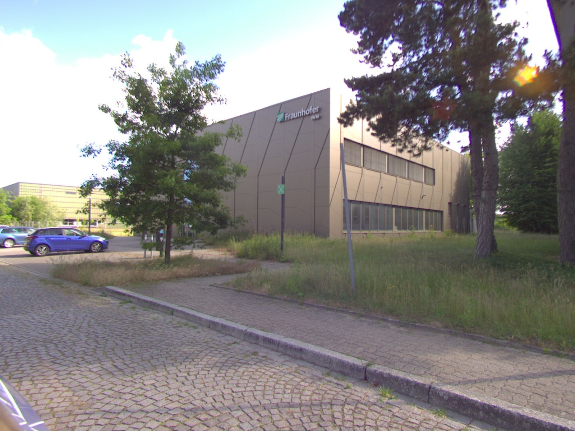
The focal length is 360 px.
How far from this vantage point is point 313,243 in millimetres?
19421

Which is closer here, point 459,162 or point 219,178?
point 219,178

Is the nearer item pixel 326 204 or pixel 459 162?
pixel 326 204

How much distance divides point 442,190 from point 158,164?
32.6m

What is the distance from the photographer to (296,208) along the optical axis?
24.4 metres

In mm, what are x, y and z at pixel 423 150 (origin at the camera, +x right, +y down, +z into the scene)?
(3734, -1733, 9767)

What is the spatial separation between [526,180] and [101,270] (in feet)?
154

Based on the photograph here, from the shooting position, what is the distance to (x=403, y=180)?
99.7 ft

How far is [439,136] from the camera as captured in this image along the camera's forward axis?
9104mm

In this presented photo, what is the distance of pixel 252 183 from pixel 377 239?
10151 mm

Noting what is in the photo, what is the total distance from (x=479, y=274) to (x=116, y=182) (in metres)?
10.1

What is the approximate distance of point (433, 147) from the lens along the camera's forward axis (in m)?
9.64

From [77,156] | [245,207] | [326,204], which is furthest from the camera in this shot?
[245,207]

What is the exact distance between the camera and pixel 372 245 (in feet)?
65.1

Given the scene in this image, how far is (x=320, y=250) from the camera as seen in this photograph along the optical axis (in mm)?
16716

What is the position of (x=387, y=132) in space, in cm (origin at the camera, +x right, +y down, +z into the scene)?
(284, -230, 1015)

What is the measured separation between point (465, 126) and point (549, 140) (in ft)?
148

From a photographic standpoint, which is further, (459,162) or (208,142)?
(459,162)

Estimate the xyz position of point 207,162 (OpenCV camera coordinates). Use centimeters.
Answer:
(-262, -171, 1184)

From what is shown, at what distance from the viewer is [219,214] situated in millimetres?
12266

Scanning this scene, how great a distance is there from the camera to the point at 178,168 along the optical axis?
34.1ft

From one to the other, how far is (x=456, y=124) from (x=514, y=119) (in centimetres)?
137

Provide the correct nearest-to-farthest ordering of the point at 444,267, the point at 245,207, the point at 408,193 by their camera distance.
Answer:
the point at 444,267 < the point at 245,207 < the point at 408,193
